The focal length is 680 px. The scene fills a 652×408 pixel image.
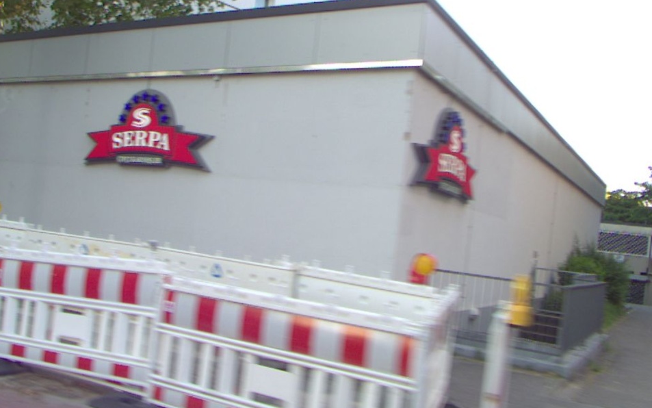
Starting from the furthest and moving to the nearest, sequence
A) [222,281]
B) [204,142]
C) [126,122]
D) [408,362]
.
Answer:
[126,122]
[204,142]
[222,281]
[408,362]

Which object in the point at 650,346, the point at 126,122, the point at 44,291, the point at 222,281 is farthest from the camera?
the point at 650,346

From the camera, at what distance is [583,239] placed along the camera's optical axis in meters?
24.7

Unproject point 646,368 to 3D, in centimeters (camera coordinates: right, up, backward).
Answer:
(504, -253, -1130)

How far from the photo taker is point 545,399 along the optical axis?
7453mm

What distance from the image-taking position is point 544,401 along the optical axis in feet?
24.1

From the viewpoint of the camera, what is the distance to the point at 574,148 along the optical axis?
20107 millimetres

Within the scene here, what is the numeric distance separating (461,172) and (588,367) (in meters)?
3.25

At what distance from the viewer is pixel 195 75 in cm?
1047

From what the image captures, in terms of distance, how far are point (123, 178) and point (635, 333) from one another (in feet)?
43.4

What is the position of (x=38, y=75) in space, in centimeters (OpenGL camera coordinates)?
(-536, 231, -1219)

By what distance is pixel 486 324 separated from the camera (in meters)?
13.3

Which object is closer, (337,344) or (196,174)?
(337,344)

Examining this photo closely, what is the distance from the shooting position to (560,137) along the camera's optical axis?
1802 cm

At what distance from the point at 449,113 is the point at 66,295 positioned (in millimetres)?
6329

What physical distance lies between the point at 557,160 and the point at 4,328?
14.1 metres

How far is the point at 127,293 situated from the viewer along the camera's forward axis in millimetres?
5333

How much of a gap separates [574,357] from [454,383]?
9.37ft

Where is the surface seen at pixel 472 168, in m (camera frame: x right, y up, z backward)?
(2.36, 0.56, -11.53)

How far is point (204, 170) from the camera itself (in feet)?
33.9

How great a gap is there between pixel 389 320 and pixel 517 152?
8.63 m

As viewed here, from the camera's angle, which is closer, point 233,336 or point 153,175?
point 233,336

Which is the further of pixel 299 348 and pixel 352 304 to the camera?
pixel 352 304
